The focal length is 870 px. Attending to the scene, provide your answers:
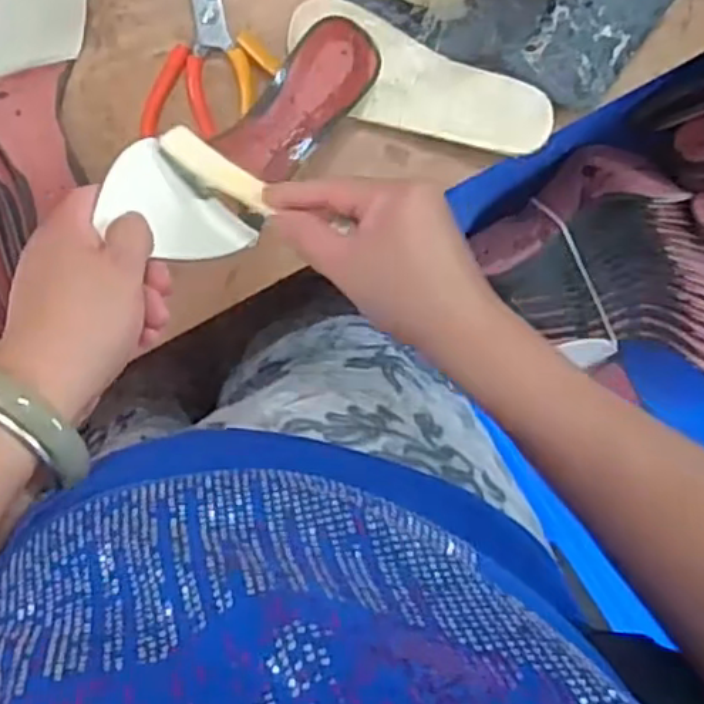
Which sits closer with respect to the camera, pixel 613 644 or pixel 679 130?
pixel 613 644

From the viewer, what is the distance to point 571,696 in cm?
26.2

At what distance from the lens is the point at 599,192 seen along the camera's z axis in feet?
2.557

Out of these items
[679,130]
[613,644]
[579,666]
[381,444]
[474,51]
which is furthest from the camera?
[679,130]

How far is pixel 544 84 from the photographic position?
1.884 ft

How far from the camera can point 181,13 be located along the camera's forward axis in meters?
0.549

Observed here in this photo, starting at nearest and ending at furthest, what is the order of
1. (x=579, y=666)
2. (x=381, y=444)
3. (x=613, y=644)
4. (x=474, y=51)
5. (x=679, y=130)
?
(x=579, y=666)
(x=613, y=644)
(x=381, y=444)
(x=474, y=51)
(x=679, y=130)

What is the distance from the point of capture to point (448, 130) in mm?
579

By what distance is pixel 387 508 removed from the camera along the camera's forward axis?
14.24 inches

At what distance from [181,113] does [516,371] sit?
0.294 meters

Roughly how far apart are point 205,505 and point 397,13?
1.227 feet

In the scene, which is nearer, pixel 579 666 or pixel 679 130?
pixel 579 666

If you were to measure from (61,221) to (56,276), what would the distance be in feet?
0.122

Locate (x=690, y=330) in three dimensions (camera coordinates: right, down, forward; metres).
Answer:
(0.314, -0.026, 0.851)

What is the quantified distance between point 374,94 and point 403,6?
6.2cm

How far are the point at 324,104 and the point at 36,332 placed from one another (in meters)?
0.253

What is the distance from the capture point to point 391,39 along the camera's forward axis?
561mm

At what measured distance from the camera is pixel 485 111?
0.572m

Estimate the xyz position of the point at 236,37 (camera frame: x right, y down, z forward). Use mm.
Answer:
(-77, -212, 552)

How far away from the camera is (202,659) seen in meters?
0.267

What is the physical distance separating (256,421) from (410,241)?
0.146 metres

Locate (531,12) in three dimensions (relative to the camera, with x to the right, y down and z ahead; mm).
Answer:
(122, -231, 569)
